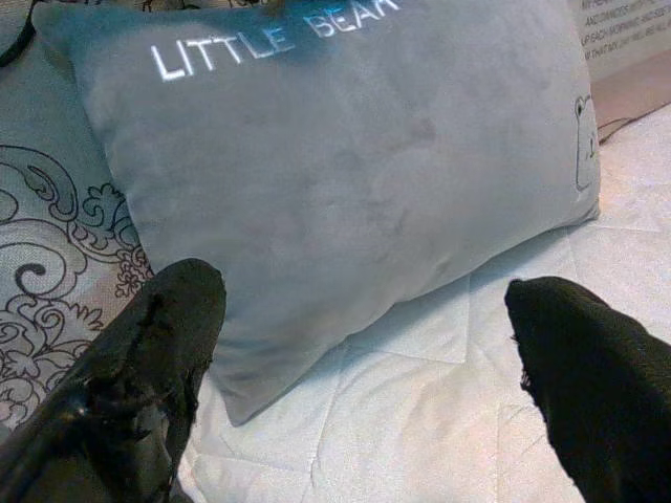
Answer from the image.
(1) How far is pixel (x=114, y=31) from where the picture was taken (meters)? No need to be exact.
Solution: 0.23 meters
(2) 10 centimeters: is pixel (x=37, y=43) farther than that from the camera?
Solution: Yes
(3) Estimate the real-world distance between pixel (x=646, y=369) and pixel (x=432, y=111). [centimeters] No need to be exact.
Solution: 22 centimeters
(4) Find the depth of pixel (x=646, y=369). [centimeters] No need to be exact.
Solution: 6 centimeters
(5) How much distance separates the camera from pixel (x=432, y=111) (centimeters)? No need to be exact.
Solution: 25 centimeters
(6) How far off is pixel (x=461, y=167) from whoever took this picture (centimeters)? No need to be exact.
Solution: 27 centimeters
